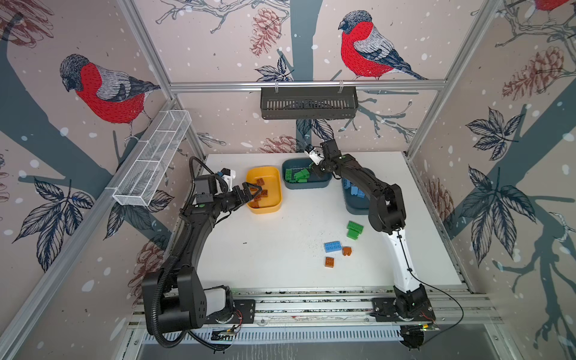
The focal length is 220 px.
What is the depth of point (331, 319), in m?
0.73
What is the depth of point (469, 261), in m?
0.85
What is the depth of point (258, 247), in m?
0.90
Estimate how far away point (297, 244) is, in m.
0.91
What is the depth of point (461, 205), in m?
0.88
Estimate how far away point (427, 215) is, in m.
1.01
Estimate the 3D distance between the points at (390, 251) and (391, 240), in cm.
4.7
